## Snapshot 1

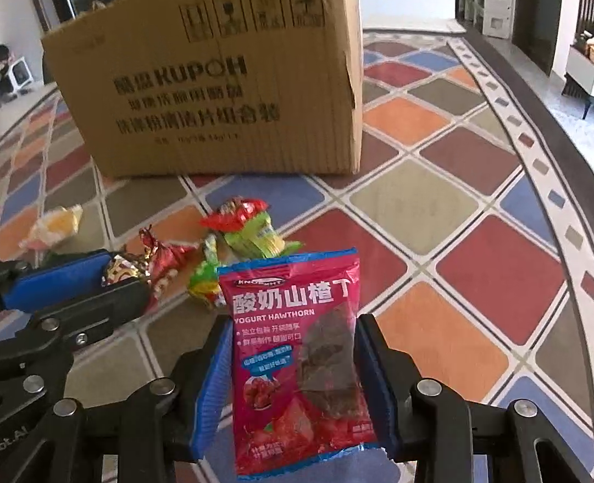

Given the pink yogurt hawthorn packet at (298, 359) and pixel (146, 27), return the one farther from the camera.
Pixel (146, 27).
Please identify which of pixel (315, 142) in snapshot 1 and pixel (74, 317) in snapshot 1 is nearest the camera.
Pixel (74, 317) in snapshot 1.
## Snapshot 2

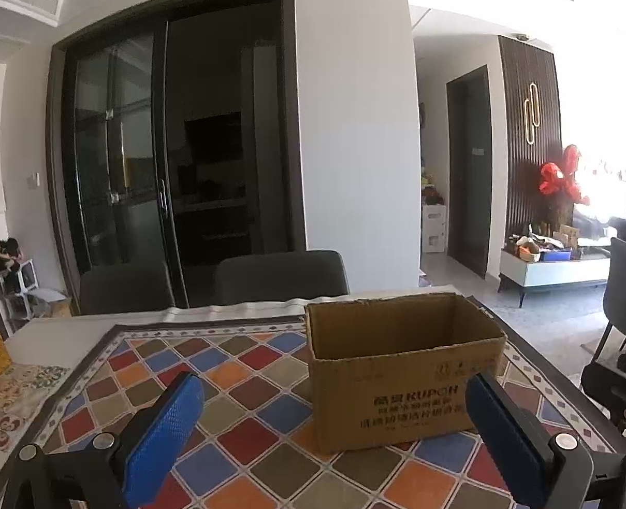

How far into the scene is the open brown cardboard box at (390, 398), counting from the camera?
32.2 cm.
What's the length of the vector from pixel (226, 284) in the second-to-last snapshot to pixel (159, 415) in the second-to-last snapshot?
6.4 cm.
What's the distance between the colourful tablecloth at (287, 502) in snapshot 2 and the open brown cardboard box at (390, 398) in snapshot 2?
17.3 cm.
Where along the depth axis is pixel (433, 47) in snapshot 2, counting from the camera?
264.2 cm.
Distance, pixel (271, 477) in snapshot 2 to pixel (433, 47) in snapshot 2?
360.9 cm.
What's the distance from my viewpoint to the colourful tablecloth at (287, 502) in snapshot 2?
27.9 cm.
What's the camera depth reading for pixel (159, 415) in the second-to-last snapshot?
6.7 cm.
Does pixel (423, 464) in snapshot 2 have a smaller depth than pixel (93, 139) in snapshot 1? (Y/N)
N.
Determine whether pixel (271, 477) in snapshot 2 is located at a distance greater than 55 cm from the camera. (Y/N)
N.
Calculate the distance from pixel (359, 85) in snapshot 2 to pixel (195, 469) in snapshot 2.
158.4 cm.
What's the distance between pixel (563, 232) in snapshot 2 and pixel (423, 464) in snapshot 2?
280.8 cm.
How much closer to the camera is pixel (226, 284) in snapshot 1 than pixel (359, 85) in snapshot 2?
126.9 cm.
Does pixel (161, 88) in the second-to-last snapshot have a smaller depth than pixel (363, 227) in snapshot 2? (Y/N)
Y.
